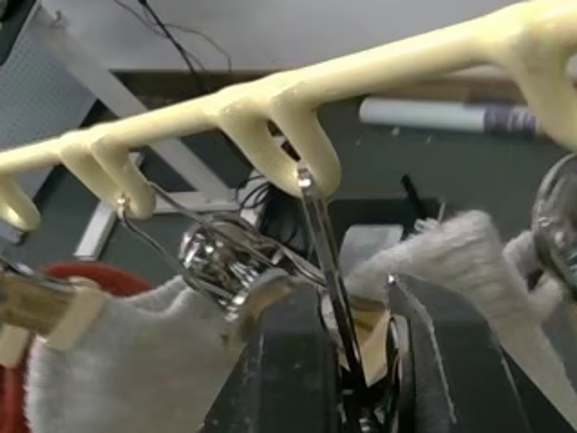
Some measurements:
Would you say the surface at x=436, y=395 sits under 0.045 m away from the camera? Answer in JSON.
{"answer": false}

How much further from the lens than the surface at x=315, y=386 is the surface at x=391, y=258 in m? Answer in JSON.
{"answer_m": 0.058}

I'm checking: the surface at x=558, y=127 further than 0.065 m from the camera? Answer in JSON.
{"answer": true}

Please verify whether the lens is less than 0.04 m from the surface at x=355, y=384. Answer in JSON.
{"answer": false}

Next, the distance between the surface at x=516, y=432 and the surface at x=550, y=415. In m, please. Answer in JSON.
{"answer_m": 0.005}

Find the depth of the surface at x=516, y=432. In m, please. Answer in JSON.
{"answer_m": 0.067}

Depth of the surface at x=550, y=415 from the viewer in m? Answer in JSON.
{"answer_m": 0.069}

